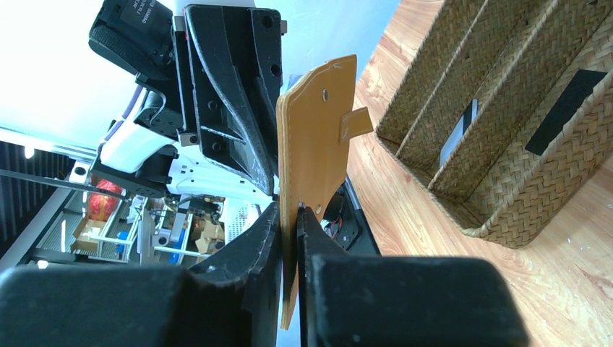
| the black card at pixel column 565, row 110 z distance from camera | 0.292 metres |
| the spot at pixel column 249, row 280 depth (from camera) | 0.067 metres |
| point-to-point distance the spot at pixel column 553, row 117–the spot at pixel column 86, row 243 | 4.729 metres |
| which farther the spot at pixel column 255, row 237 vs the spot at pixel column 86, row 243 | The spot at pixel column 86, row 243 |
